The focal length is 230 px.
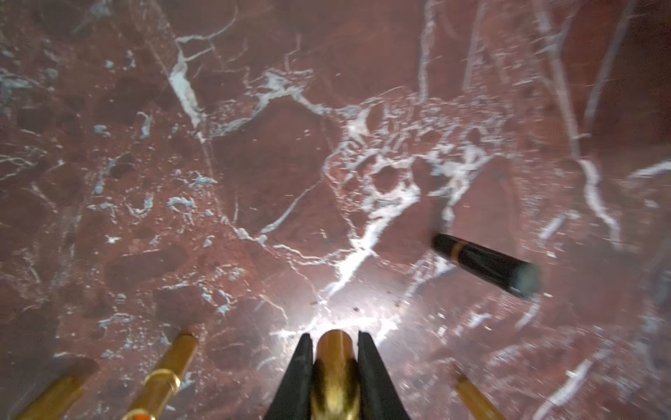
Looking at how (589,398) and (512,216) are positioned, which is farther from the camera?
(589,398)

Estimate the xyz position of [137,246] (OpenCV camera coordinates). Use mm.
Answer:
(-137, 24, 163)

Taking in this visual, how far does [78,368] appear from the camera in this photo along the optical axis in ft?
0.54

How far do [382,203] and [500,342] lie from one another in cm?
18.8

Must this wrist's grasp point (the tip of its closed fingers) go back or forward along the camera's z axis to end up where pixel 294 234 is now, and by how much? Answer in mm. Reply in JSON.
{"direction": "forward", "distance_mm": 88}

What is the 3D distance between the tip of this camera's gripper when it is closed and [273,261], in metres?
0.10

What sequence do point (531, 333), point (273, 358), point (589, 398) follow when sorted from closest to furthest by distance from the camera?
point (273, 358)
point (531, 333)
point (589, 398)

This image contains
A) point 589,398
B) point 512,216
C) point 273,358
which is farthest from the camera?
point 589,398

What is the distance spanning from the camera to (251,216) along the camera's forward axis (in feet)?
0.57

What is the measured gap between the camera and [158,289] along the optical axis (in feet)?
0.55

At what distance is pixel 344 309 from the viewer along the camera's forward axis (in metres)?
0.20

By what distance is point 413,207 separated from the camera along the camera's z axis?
0.660 feet

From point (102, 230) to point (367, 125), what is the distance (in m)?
0.20

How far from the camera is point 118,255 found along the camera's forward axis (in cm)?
16.1

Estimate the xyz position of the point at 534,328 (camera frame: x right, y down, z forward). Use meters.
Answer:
(0.208, 0.117, 0.244)

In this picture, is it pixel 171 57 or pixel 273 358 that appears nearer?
pixel 171 57

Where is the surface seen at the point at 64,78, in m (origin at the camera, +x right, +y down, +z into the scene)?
(-0.167, -0.075, 0.144)

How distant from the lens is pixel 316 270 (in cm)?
19.0

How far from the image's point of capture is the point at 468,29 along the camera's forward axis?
193mm

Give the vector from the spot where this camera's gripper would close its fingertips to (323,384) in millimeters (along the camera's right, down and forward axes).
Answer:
(-3, -3, -28)

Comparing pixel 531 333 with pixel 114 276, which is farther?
pixel 531 333

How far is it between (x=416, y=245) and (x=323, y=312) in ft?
0.32

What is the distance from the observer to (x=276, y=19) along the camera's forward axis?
0.16 metres

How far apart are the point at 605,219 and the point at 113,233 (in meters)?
0.44

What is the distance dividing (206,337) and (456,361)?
0.23 metres

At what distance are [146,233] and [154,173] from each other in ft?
0.13

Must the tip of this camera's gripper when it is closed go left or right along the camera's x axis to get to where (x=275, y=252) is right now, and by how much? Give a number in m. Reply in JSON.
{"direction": "left", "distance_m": 0.046}
